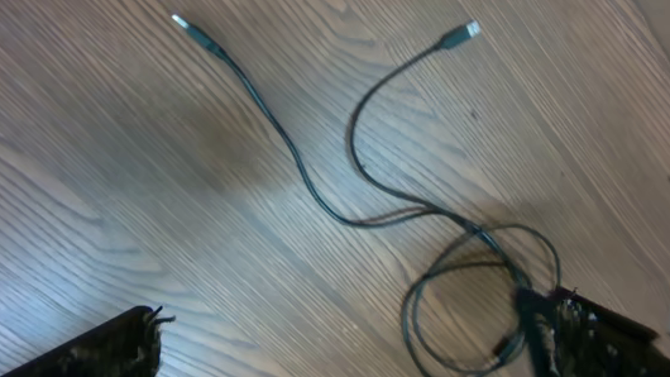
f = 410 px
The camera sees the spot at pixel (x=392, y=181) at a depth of 0.404 m.
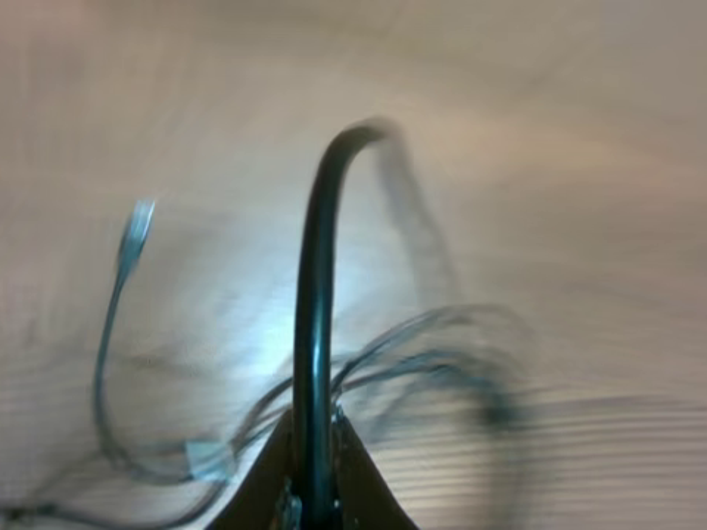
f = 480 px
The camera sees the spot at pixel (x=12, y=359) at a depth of 0.281 m.
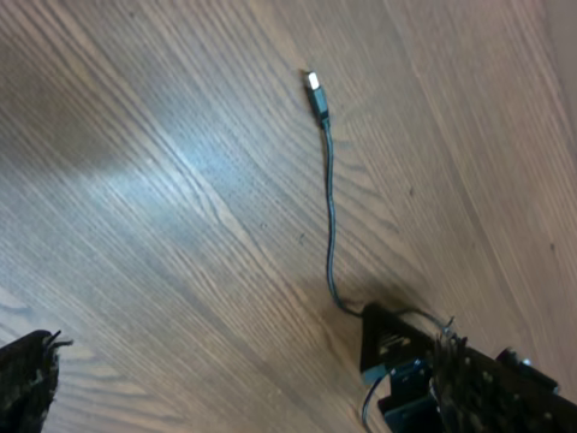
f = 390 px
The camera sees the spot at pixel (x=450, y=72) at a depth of 0.389 m.
